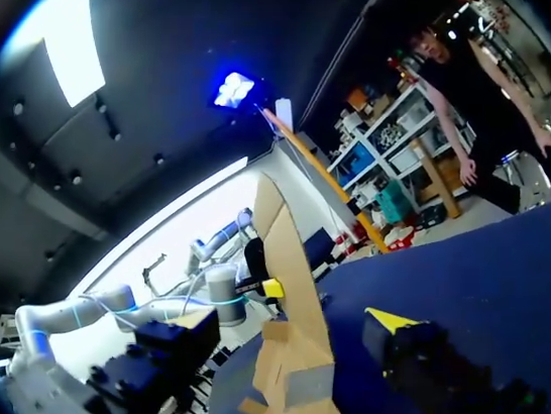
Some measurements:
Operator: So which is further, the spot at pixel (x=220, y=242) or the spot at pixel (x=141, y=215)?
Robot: The spot at pixel (x=141, y=215)
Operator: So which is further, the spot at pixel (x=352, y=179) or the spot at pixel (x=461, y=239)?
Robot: The spot at pixel (x=352, y=179)
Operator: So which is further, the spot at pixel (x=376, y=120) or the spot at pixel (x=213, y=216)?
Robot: The spot at pixel (x=213, y=216)
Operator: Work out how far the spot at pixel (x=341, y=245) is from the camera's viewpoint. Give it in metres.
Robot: Approx. 3.62 meters
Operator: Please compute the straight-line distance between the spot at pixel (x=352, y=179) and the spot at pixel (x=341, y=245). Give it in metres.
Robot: Approx. 1.22 meters
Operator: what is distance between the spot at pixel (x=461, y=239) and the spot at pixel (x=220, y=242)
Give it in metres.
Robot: Approx. 1.35 meters
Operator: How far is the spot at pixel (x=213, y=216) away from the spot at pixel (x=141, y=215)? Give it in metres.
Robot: Approx. 1.27 meters
